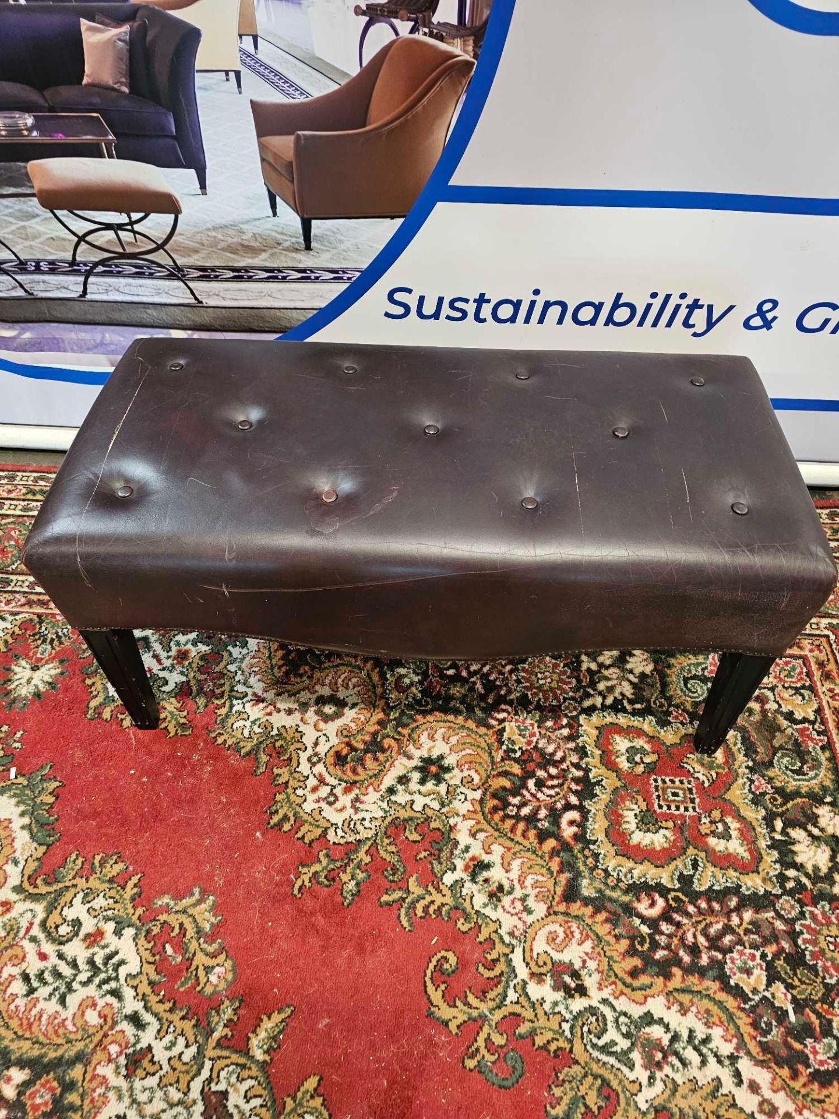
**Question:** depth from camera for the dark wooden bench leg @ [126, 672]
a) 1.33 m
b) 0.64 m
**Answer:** a

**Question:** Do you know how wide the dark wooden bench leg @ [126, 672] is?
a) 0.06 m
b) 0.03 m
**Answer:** a

